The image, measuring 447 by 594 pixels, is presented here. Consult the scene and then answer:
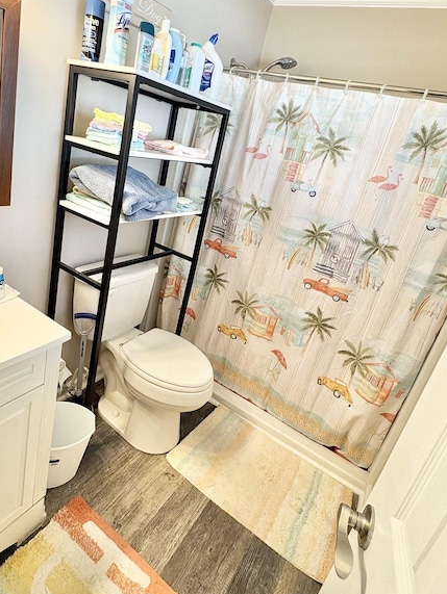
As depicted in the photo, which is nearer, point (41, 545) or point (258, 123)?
point (41, 545)

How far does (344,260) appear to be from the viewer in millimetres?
1715

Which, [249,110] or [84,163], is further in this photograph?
[249,110]

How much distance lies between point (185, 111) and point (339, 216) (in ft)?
3.09

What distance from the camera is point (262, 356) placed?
2032mm

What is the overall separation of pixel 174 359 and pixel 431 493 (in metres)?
1.29

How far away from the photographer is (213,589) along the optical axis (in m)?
1.38

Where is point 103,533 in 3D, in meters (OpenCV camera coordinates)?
(-0.45, 0.86, 1.41)

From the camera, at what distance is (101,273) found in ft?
5.13

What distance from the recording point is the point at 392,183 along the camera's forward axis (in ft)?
5.08

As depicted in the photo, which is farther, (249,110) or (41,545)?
(249,110)

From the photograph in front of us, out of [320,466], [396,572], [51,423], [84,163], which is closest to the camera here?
[396,572]

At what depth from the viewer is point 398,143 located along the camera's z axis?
1497mm

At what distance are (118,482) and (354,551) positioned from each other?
1.18 metres

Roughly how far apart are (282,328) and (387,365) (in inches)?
19.6

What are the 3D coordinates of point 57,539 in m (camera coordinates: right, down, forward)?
(-0.60, 0.85, 1.35)

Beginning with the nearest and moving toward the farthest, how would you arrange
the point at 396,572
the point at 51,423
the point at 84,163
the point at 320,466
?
the point at 396,572
the point at 51,423
the point at 84,163
the point at 320,466

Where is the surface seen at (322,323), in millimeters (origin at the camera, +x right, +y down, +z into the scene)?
(477, 111, 1824)

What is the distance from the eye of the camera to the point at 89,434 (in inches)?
58.1

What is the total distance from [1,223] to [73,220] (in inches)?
11.8

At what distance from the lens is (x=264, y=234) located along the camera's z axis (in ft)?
6.07

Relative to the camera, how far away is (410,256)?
62.5 inches

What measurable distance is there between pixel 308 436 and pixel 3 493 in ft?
4.72
